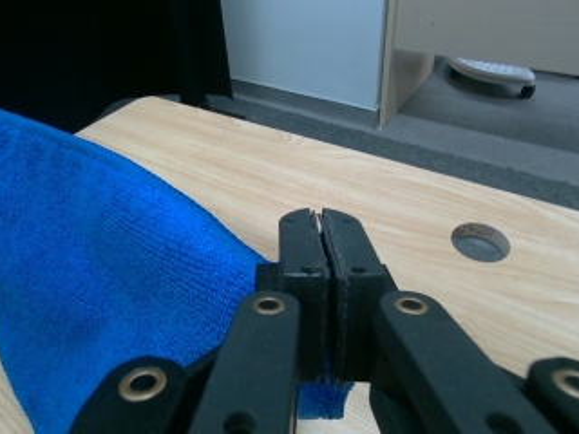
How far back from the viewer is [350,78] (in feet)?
5.128

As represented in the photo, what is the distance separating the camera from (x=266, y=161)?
0.479 metres

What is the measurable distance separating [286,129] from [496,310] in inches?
56.20

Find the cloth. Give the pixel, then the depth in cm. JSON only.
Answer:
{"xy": [80, 263], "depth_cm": 14.2}

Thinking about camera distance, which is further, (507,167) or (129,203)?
(507,167)

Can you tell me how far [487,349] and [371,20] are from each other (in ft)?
4.440

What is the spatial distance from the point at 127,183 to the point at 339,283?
0.290 feet

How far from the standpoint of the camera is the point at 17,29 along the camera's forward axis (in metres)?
1.257

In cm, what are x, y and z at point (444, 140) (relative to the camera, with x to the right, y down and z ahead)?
(58.8, -29.3, 150.6)

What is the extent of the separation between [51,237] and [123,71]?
1711 mm

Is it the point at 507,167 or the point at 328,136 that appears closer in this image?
the point at 507,167

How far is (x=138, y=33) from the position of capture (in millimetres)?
1621

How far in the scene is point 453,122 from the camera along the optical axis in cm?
159.3

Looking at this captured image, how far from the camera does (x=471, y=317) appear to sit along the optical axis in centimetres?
30.5

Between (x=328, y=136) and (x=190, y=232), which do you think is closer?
(x=190, y=232)

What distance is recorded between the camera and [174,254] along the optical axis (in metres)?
0.114

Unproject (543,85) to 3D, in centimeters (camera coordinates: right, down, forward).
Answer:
(112.1, -57.9, 174.7)

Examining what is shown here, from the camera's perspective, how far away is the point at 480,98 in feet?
5.636
